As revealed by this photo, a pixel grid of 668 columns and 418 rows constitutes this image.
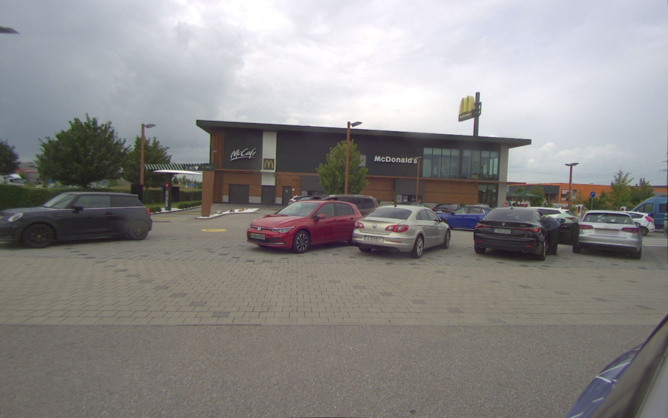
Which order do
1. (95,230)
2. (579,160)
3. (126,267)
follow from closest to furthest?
(126,267)
(95,230)
(579,160)

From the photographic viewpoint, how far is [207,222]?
17879mm

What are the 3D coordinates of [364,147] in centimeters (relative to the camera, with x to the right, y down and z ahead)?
(433, -682, 4286)

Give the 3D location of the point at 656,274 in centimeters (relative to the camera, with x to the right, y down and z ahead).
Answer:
(766, 156, 809)

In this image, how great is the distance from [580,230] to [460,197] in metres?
34.6

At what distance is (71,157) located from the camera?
2382 centimetres

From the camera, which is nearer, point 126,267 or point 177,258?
point 126,267

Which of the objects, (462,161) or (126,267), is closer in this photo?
(126,267)

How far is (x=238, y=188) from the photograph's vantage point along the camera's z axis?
4185cm

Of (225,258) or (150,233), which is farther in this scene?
(150,233)

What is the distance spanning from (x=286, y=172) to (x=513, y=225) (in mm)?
34501

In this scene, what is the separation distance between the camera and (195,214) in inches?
967

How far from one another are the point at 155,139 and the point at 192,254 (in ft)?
107

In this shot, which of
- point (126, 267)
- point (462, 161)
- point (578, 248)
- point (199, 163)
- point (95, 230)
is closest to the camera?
point (126, 267)

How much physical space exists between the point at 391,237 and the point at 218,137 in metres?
36.6

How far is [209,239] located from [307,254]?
3.97 meters

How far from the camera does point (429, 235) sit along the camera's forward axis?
9862mm

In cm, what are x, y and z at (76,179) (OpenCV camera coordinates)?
(-1821, -173, 2487)

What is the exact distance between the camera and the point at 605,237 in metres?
10.6

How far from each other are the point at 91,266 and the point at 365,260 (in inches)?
231

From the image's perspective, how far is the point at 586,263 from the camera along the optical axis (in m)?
9.08

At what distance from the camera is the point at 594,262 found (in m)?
9.34

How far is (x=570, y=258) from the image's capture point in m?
9.90
